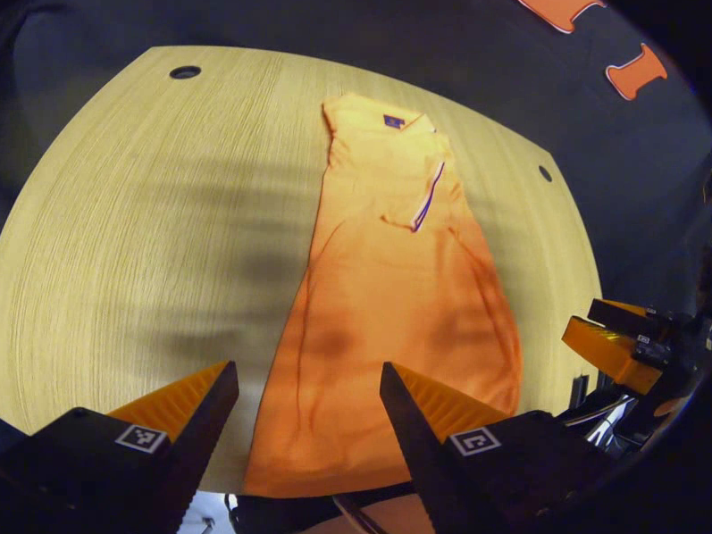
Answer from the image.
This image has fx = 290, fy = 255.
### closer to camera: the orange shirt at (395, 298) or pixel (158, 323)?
pixel (158, 323)

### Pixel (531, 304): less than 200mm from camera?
no

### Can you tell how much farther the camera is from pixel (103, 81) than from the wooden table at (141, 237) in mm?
55

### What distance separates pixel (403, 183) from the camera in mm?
352

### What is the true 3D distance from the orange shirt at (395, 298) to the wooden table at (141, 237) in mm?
267

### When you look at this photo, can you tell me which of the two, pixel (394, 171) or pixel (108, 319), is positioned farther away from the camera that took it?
pixel (394, 171)

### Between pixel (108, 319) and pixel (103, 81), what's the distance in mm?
569

